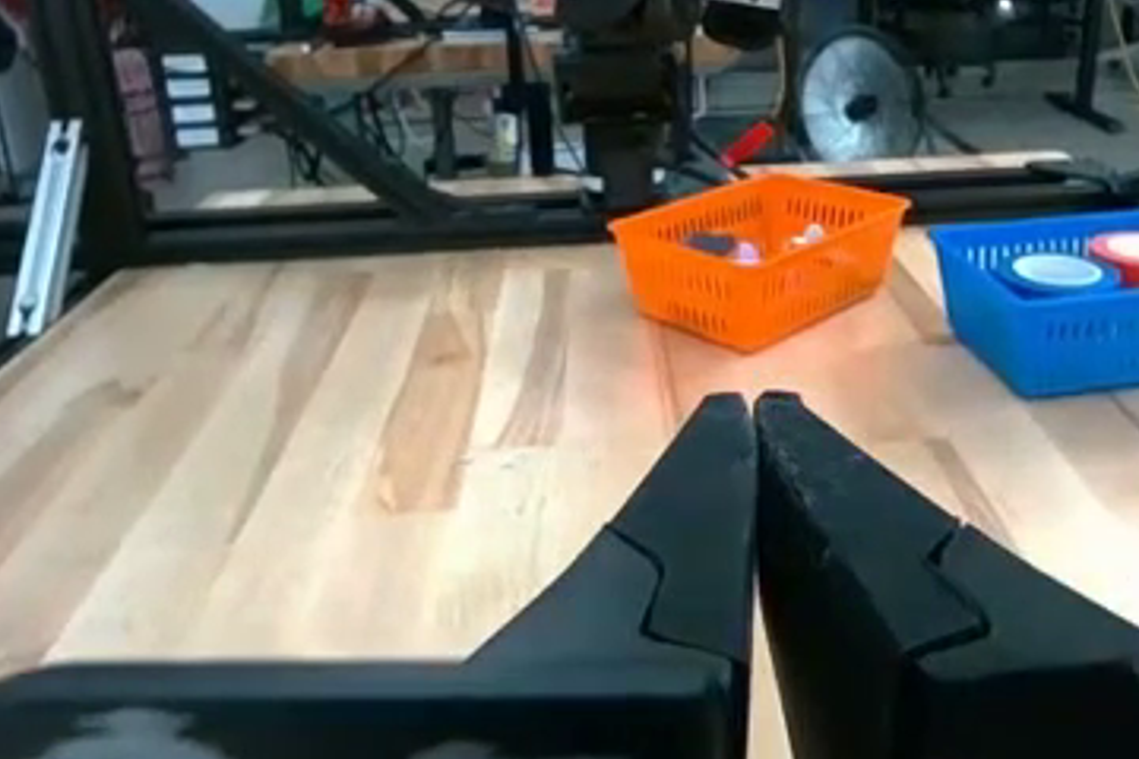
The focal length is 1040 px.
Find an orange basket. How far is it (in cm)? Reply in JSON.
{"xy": [710, 295], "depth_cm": 55.9}
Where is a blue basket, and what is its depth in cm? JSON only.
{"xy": [1124, 339], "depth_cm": 48.9}
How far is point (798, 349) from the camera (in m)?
0.568
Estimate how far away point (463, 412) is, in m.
0.510
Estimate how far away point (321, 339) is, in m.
0.599
